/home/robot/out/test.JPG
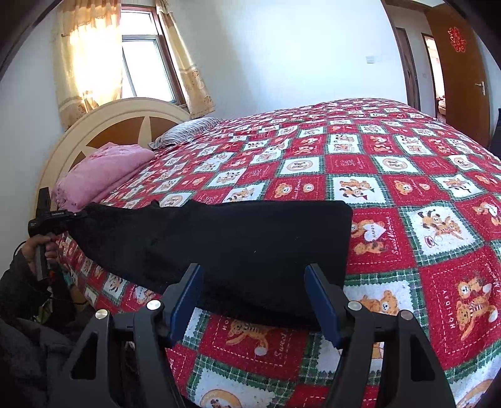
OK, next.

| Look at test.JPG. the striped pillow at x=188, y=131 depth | 1.305 m |
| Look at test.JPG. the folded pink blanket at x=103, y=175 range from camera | 0.682 m |
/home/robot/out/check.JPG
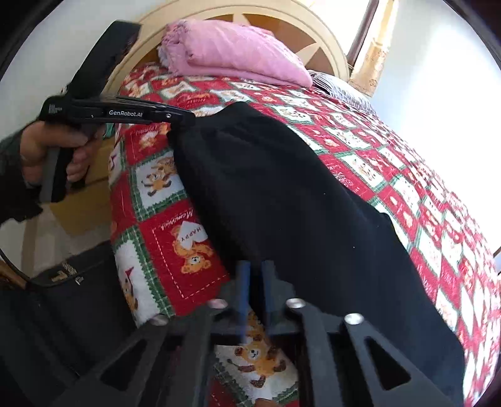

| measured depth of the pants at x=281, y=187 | 0.166 m |
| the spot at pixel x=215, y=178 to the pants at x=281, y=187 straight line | 0.059 m |
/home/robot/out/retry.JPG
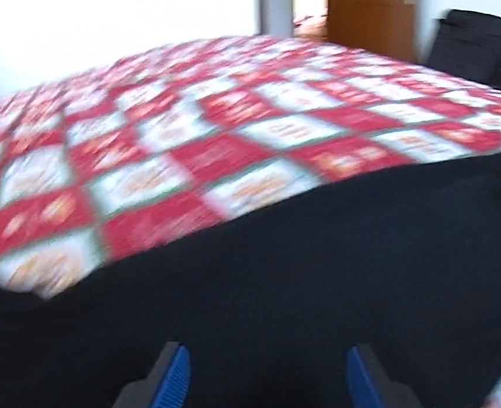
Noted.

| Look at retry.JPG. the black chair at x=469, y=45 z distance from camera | 1.817 m |
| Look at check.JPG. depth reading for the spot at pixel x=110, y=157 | 0.225 m |
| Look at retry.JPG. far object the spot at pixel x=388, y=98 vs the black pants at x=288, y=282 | the spot at pixel x=388, y=98 |
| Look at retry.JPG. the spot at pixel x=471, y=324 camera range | 0.144 m |
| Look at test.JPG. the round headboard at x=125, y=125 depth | 1.106 m |
